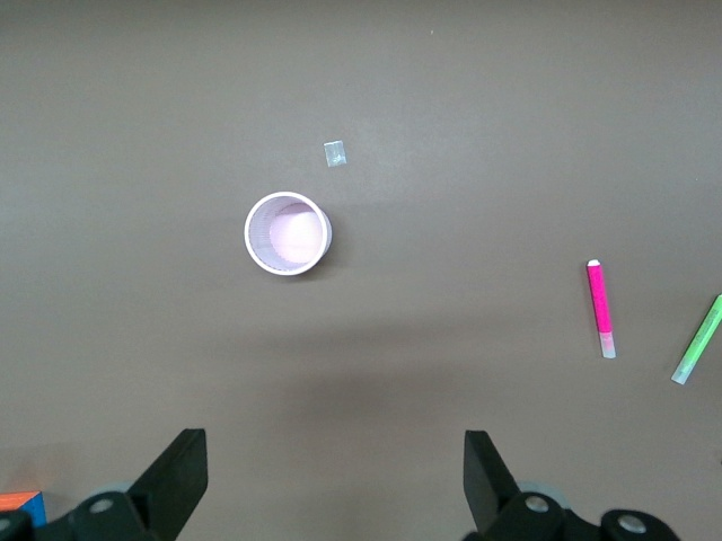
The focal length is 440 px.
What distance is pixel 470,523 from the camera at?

614 millimeters.

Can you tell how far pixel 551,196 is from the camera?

550 millimeters.

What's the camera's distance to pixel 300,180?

548 millimeters.

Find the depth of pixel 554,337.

577 millimeters.

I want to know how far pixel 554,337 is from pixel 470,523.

290 millimeters.

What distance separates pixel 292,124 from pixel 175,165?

156 millimeters.

